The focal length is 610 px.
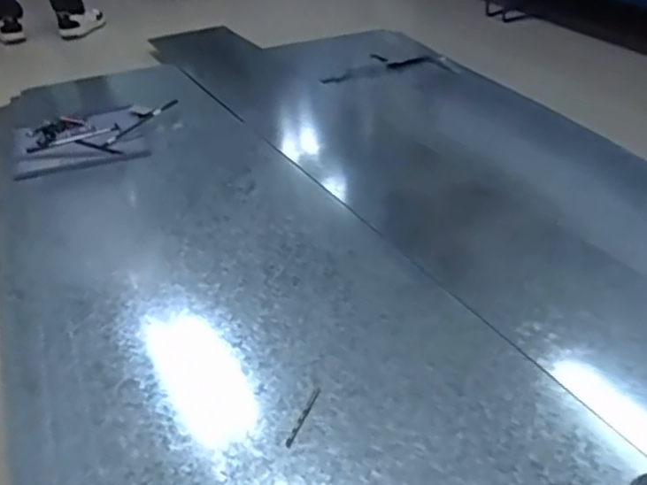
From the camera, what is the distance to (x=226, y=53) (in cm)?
213.3

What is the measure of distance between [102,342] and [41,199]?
47.4 cm

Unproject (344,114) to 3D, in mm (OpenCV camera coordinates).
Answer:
(75, -450, 2137)

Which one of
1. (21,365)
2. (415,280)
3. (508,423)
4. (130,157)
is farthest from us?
(130,157)

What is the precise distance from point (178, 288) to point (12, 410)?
30.6 cm

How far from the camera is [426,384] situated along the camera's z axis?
0.854 metres

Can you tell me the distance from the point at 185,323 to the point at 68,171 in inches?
23.86

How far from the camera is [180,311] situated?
3.236ft

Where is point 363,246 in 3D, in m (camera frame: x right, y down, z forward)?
(0.074, 0.007, 1.122)

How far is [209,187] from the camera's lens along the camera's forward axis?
1.289m

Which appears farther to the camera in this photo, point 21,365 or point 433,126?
point 433,126

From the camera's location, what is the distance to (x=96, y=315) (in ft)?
3.204

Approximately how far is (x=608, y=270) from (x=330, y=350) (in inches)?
19.75

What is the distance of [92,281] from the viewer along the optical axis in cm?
103.9

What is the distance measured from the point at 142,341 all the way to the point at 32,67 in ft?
5.778

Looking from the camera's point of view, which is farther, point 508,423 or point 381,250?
point 381,250

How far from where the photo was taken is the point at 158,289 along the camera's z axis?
103.3 cm

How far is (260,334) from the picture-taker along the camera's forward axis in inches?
37.09

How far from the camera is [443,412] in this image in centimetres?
81.6

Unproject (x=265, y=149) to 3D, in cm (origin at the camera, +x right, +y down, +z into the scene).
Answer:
(-13.3, -21.2, 137.8)

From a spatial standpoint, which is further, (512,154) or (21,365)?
(512,154)

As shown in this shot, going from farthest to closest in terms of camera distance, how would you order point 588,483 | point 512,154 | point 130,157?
point 512,154 → point 130,157 → point 588,483
